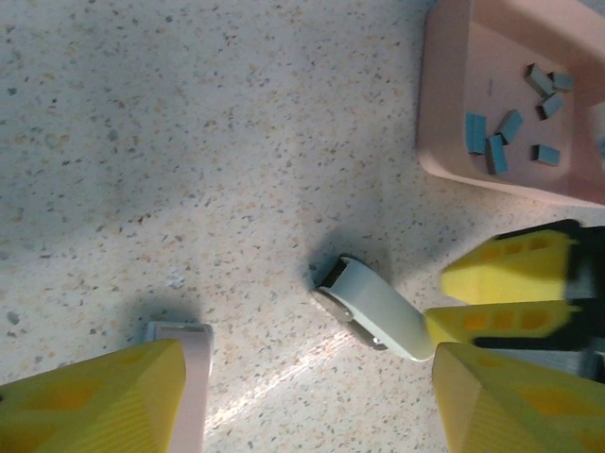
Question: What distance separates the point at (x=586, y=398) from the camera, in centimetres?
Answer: about 6.3 cm

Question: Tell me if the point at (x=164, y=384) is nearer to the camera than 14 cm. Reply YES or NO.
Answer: YES

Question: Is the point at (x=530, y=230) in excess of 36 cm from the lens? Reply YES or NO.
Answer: NO

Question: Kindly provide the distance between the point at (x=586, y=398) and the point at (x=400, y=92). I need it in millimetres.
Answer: about 206 mm

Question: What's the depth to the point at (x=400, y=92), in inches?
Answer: about 9.2 in

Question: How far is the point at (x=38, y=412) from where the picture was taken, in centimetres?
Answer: about 5.9 cm

